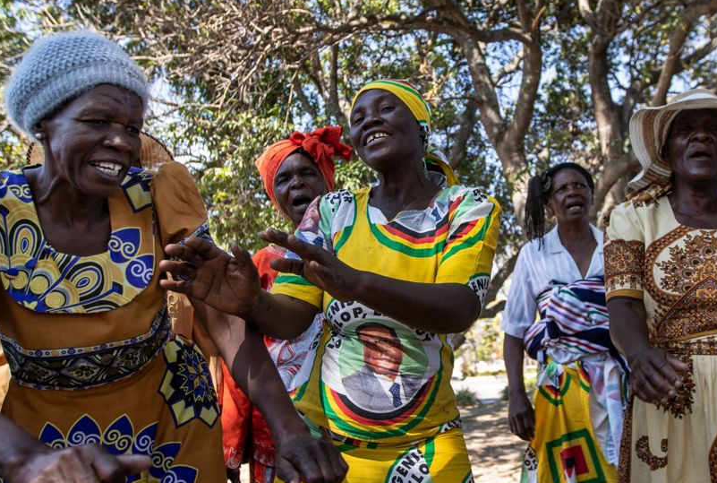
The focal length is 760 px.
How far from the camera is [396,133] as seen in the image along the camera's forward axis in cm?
267

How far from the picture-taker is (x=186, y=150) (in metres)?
8.78

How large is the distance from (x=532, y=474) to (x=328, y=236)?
200 cm

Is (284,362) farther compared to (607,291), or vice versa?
(284,362)

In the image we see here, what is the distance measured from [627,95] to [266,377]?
9167 millimetres

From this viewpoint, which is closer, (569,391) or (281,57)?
(569,391)

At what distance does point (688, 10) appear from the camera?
702cm

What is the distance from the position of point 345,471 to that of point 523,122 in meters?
6.94

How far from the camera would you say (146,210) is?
2100 mm

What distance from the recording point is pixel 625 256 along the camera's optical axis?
292 cm

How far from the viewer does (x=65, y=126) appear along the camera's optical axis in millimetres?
1963

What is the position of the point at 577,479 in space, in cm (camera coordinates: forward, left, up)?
(368, -104, -112)

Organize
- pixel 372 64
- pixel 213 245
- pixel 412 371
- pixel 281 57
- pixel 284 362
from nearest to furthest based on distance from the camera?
1. pixel 213 245
2. pixel 412 371
3. pixel 284 362
4. pixel 281 57
5. pixel 372 64

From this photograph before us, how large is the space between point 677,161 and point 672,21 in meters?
6.17

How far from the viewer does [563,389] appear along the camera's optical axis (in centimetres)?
390

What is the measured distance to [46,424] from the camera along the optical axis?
1.91 m

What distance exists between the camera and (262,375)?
2.09 metres

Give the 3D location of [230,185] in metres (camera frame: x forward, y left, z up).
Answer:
(8.52, 1.44, 0.64)

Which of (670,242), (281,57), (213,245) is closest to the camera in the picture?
(213,245)

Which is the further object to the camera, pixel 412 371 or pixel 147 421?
pixel 412 371

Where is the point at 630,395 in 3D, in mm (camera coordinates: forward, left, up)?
(2934, -1039, -585)

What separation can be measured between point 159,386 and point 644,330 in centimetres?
178

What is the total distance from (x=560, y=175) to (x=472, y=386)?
16.1 metres
